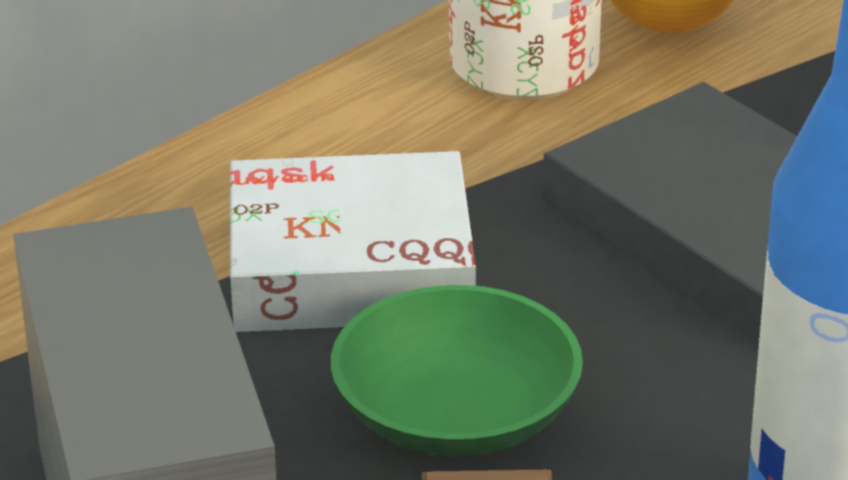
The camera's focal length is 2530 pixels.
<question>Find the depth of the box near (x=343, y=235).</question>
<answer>36.6 inches.</answer>
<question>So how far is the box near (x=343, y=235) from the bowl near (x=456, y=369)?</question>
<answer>2.7 inches.</answer>
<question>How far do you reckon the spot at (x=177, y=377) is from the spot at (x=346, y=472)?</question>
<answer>4.7 inches.</answer>
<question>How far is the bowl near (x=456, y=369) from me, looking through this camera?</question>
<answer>35.4 inches.</answer>
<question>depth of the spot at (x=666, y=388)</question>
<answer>35.3 inches.</answer>
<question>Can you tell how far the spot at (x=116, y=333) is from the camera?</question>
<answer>30.5 inches.</answer>
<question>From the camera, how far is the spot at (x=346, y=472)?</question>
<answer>33.8 inches.</answer>
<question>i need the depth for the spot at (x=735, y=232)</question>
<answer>36.9 inches.</answer>
